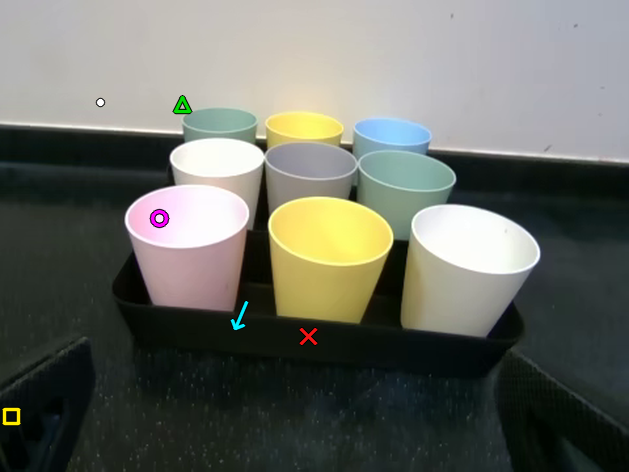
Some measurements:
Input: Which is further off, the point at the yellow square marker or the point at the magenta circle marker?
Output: point at the magenta circle marker
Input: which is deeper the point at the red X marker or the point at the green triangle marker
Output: point at the green triangle marker
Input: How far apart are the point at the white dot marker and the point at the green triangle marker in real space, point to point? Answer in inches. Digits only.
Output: 3.8
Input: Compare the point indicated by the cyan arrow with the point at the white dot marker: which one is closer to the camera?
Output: point indicated by the cyan arrow
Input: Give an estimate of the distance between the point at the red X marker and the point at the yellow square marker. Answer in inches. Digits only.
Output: 8.1
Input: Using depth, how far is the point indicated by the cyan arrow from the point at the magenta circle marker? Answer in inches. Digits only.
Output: 3.6
